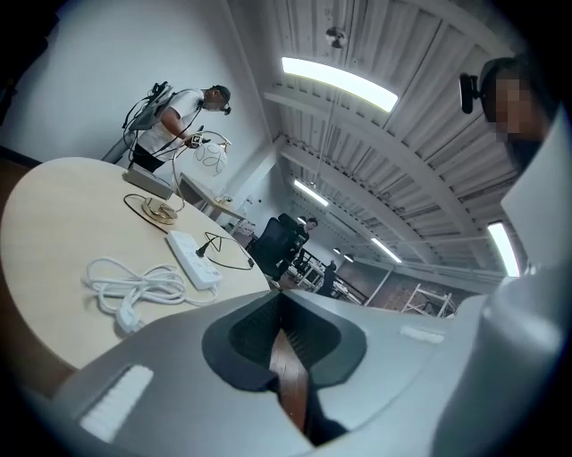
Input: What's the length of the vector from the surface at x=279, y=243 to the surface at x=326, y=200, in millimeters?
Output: 1994mm
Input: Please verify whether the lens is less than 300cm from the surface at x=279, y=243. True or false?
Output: True
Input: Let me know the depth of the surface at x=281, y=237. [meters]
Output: 1.846m
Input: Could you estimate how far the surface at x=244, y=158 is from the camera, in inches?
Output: 99.9in
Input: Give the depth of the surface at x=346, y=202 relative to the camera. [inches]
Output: 140.4in
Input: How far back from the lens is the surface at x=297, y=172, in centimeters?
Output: 413.4cm
